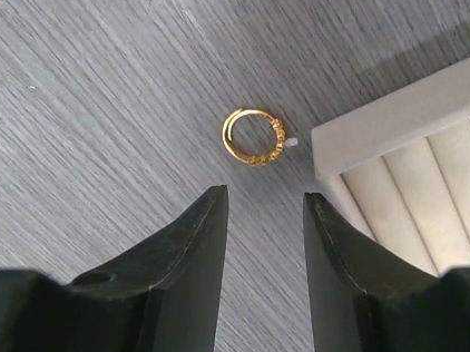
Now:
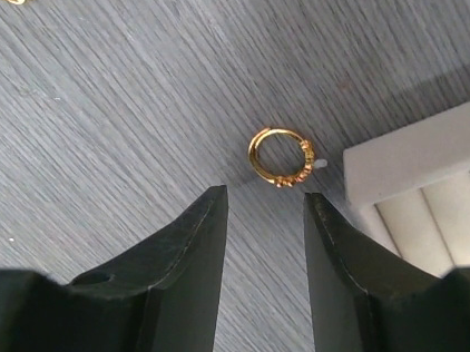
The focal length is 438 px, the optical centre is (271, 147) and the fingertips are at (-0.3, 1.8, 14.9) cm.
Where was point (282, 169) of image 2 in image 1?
[255, 148]
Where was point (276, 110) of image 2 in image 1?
[247, 92]
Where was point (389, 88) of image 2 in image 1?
[352, 66]
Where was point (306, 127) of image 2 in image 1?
[276, 107]
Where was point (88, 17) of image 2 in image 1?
[61, 5]
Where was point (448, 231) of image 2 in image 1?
[411, 198]
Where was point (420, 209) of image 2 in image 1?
[384, 179]
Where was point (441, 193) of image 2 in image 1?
[402, 161]
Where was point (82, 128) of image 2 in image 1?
[58, 116]
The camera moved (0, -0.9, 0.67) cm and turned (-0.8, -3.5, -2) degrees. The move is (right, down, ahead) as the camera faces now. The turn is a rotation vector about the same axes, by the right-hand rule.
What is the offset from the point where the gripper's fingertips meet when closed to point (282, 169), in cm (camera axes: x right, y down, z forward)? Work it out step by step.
Match in image 1: (255, 148)
Lens distortion: small
With the camera's turn undone = (255, 148) rotated by (0.8, 3.5, 2) degrees = (282, 142)
Shift in y = 142 - 169 = -27 px
Pixels from centre = 142 - 147 = -5 px
Depth = (focal length × move down - pixels from centre × move ahead) / shift = (438 × (-0.9) - (-5) × 0.67) / (-27) = (-394.2 - (-3.35)) / (-27) = -390.85 / (-27) = 14.5 cm
Right of the camera = (x - centre x) × depth / focal length = (282 - 271) × 14.5 / 438 = 0.4 cm
Down from the camera = (y - centre y) × depth / focal length = (169 - 147) × 14.5 / 438 = 0.7 cm
Offset = (right, down, depth) - fingertips = (0.4, 0.7, 14.5) - (-0.3, 1.8, 14.9) = (0.7, -1.1, -0.4) cm
Between the fingers? maybe
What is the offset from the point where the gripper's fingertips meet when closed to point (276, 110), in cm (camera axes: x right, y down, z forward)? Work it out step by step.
Match in image 1: (247, 92)
Lens distortion: small
With the camera's turn undone = (247, 92) rotated by (0.8, 3.5, 2) degrees = (276, 86)
Shift in y = 86 - 110 = -24 px
Pixels from centre = 86 - 147 = -61 px
Depth = (focal length × move down - pixels from centre × move ahead) / shift = (438 × (-0.9) - (-61) × 0.67) / (-24) = (-394.2 - (-40.87)) / (-24) = -353.33 / (-24) = 14.7 cm
Right of the camera = (x - centre x) × depth / focal length = (276 - 271) × 14.7 / 438 = 0.2 cm
Down from the camera = (y - centre y) × depth / focal length = (110 - 147) × 14.7 / 438 = -1.2 cm
Offset = (right, down, depth) - fingertips = (0.2, -1.2, 14.7) - (-0.3, 1.8, 14.9) = (0.5, -3.0, -0.2) cm
Between the fingers? no
